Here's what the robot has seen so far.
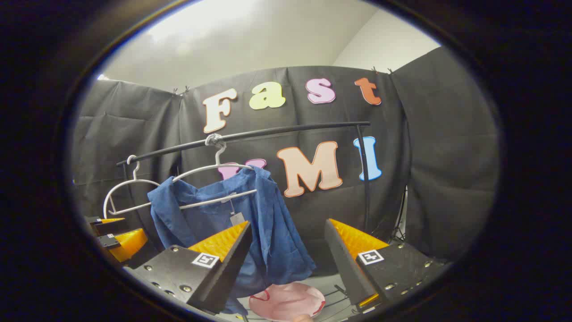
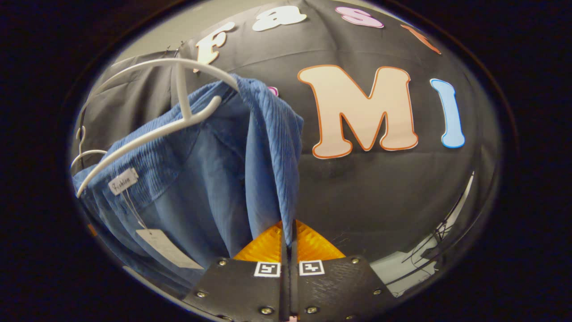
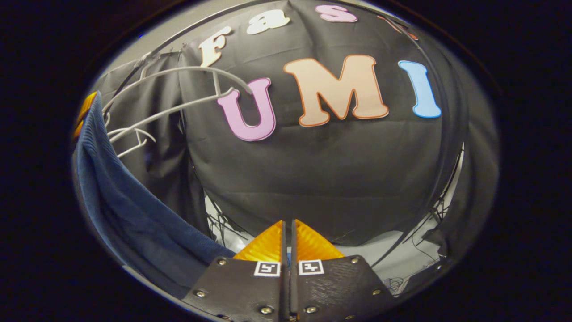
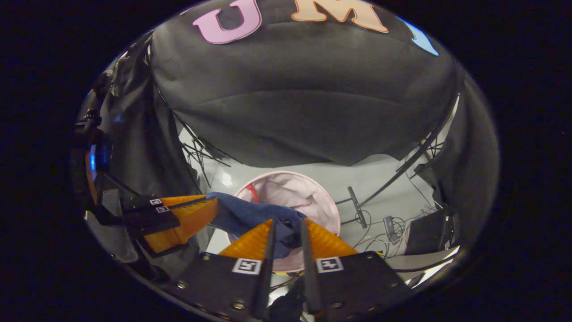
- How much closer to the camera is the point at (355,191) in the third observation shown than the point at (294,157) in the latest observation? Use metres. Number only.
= 0.303
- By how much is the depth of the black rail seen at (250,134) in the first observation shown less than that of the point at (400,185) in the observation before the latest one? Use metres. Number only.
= 0.108
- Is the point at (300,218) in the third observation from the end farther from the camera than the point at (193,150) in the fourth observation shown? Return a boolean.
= False
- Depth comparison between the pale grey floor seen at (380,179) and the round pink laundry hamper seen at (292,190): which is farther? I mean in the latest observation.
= pale grey floor
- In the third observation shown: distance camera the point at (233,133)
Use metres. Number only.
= 0.634
